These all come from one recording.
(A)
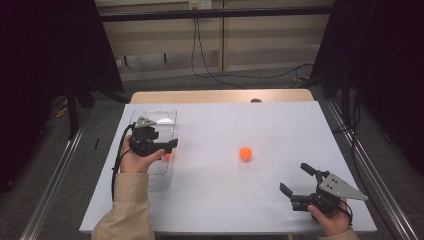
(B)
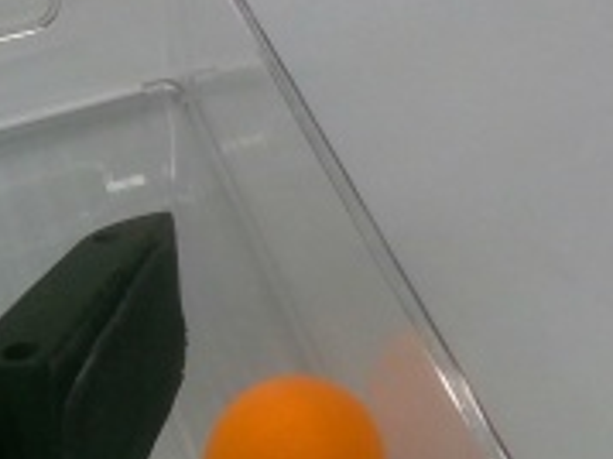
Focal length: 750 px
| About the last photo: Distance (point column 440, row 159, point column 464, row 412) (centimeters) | 13.9 |
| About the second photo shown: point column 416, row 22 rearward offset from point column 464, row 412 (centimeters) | 16.3 |
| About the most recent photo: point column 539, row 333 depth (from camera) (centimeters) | 21.6 |
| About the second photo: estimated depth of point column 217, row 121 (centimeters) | 25.3 |
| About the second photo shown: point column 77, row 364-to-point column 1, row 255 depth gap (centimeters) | 15.1 |
